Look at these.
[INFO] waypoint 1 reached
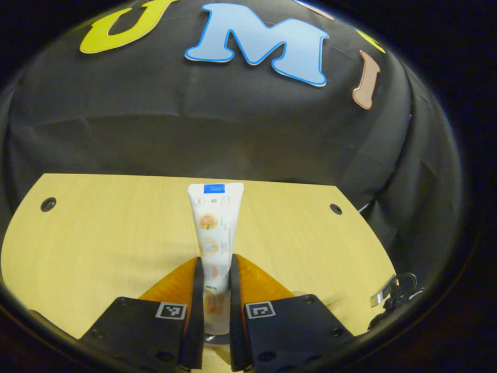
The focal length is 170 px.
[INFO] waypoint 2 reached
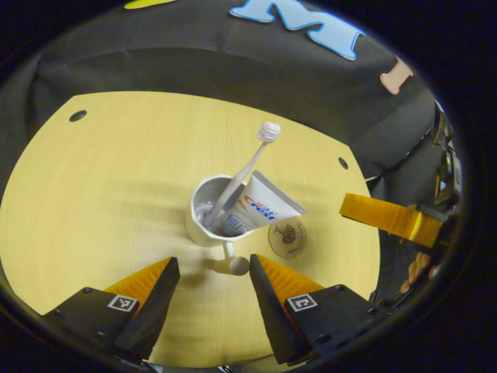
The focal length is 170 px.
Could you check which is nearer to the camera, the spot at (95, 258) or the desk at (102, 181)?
spot at (95, 258)
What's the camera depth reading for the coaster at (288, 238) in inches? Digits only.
12.3
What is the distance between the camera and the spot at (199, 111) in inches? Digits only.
14.7
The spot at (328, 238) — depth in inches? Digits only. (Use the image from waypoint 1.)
14.0
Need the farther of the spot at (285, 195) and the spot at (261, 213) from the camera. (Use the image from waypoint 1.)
spot at (285, 195)
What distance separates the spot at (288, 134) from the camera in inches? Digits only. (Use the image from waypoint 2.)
18.5
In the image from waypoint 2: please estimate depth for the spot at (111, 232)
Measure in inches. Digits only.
7.2
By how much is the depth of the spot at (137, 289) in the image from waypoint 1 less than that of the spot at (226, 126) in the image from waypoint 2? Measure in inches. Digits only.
9.3
